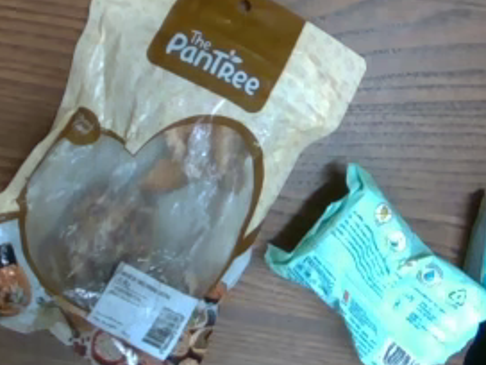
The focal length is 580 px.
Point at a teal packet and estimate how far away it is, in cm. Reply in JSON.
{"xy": [408, 299], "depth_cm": 31.0}
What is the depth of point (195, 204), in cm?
31.4
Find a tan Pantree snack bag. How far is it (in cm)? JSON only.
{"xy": [213, 83], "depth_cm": 30.5}
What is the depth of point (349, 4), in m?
0.335
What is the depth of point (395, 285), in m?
0.308
